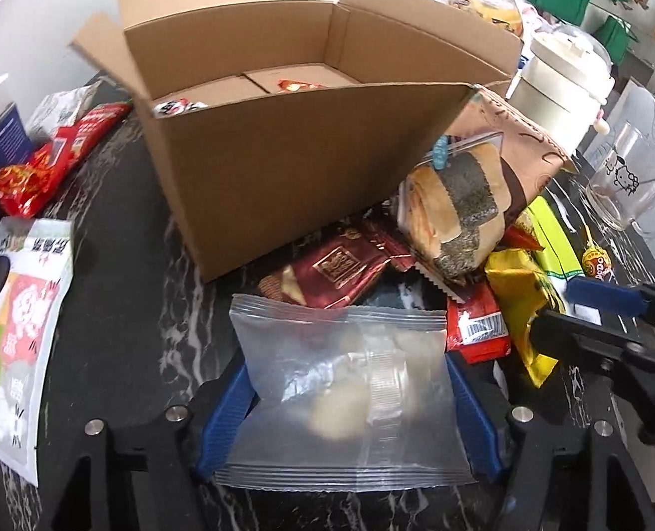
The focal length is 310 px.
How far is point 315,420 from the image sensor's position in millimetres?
100

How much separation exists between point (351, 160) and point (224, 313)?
0.090 m

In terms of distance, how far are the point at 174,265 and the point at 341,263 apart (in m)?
0.086

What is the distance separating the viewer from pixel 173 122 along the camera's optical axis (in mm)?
73

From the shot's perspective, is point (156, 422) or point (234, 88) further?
point (234, 88)

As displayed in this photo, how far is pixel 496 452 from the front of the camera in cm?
5.9

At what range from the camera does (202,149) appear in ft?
0.283

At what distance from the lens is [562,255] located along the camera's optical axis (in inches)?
6.94

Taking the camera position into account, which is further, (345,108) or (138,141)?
(138,141)

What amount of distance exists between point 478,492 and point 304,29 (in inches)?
16.58

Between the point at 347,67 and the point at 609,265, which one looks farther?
the point at 347,67

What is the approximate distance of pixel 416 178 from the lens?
5.50 inches

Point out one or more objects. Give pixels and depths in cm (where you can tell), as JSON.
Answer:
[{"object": "cardboard box", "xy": [298, 174], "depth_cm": 12.1}, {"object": "clear plastic bag", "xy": [348, 383]}]

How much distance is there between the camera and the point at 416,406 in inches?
3.99

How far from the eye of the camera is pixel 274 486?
88 millimetres

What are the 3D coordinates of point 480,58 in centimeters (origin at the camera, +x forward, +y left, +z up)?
(18.1, -11.9, 16.8)

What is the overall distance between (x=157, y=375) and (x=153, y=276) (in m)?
0.052

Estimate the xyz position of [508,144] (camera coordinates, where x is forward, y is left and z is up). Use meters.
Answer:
(0.115, -0.082, 0.057)
